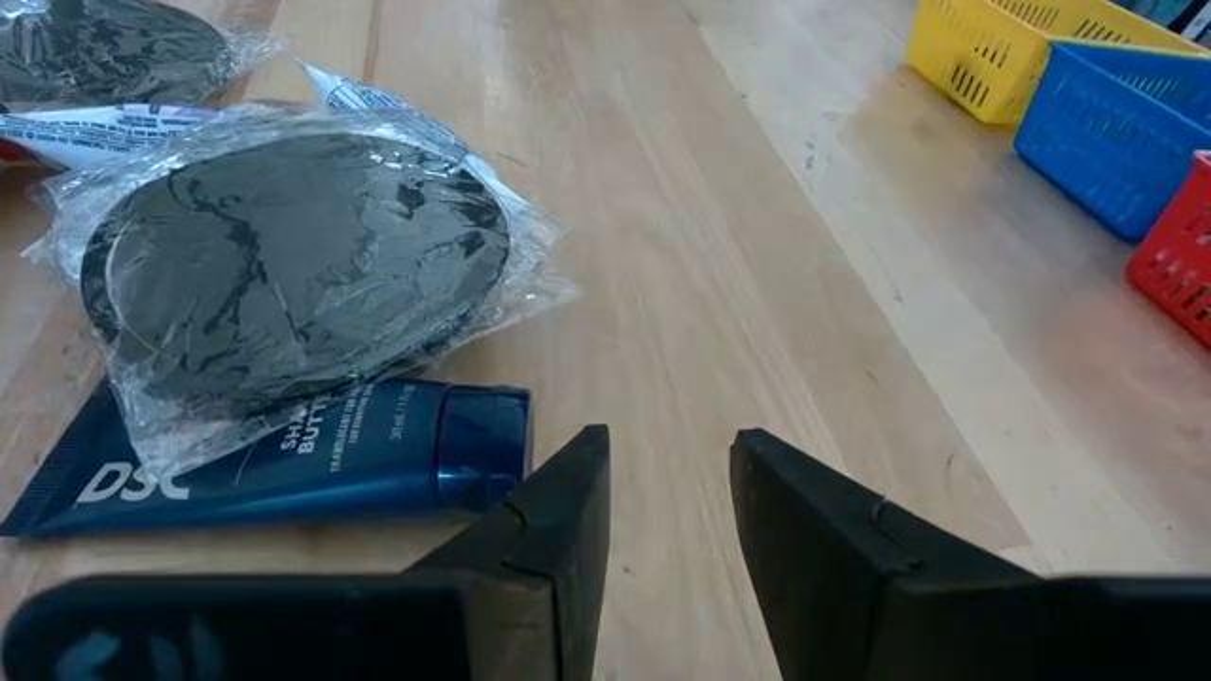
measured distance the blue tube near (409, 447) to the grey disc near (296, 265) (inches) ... 2.2
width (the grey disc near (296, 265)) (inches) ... 3.8
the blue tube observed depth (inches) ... 4.9
